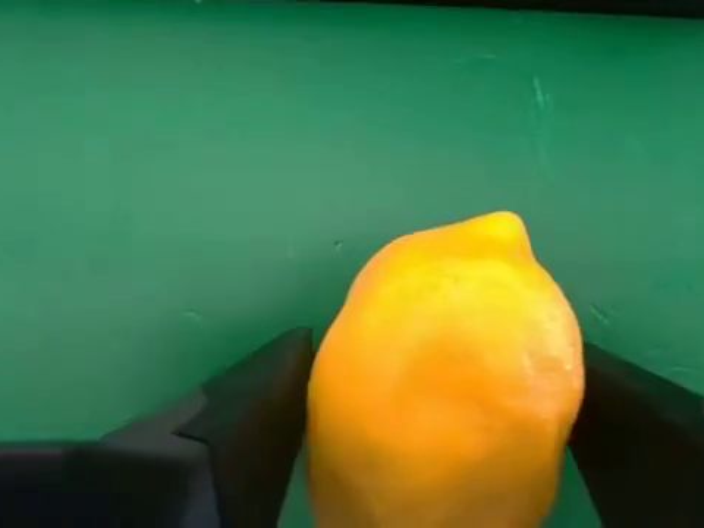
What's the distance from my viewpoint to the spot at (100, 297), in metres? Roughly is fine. 0.13 m from the camera.
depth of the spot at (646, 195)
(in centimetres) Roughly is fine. Depth: 12 cm.
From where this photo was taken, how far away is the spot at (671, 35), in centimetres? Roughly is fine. 12 cm, roughly.
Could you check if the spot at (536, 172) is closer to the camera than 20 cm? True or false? true
